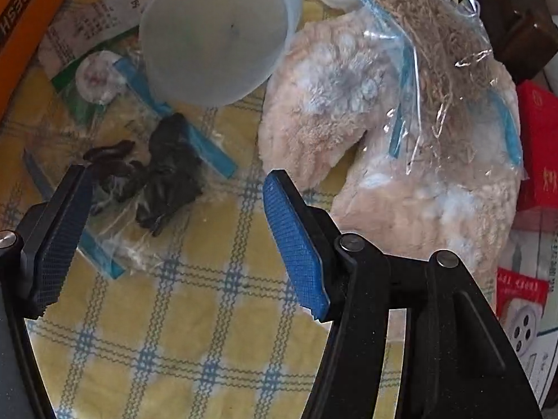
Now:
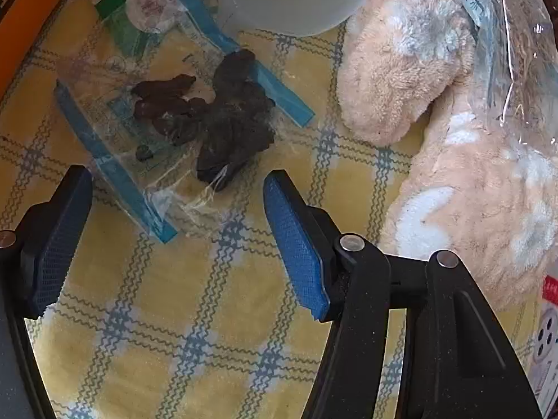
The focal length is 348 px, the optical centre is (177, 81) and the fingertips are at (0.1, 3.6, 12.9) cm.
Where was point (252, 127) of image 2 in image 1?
[183, 182]
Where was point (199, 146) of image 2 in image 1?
[138, 200]
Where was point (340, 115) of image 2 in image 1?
[261, 166]
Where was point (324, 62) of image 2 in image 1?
[250, 117]
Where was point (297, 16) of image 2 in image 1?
[217, 84]
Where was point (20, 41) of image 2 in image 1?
out of view
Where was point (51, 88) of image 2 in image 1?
[20, 155]
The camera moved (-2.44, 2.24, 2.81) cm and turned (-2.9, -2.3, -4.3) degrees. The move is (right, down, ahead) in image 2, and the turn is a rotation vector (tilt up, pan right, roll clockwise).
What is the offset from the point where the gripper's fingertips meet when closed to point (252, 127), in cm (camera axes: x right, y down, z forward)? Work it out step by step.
Same point in image 1: (183, 182)
Lens distortion: small
Without the rotation = (183, 182) rotated by (2.9, 2.3, 4.3) degrees = (190, 164)
Parallax in x = 190 - 252 = -62 px
Pixels from centre = 190 - 177 = 13 px
Depth = (focal length × move right - pixels from centre × move ahead) / parallax = (348 × (-2.44) - 13 × 2.81) / (-62) = (-849.12 - 36.53) / (-62) = -885.65 / (-62) = 14.3 cm
Right of the camera = (x - centre x) × depth / focal length = (252 - 177) × 14.3 / 348 = 3.1 cm
Down from the camera = (y - centre y) × depth / focal length = (127 - 81) × 14.3 / 348 = 1.9 cm
Offset = (right, down, depth) - fingertips = (3.1, 1.9, 14.3) - (0.1, 3.6, 12.9) = (3.0, -1.7, 1.4) cm
Between the fingers? no
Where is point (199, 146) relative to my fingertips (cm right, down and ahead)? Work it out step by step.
Same point in image 1: (138, 200)
Lens distortion: too large to triangulate
Estimated depth ≈ 13.6 cm
Right of the camera = (x - centre x) × depth / focal length = (199 - 177) × 13.6 / 348 = 0.9 cm
Down from the camera = (y - centre y) × depth / focal length = (146 - 81) × 13.6 / 348 = 2.5 cm
Offset = (right, down, depth) - fingertips = (0.9, 2.5, 13.6) - (0.1, 3.6, 12.9) = (0.8, -1.1, 0.7) cm
Between the fingers? maybe
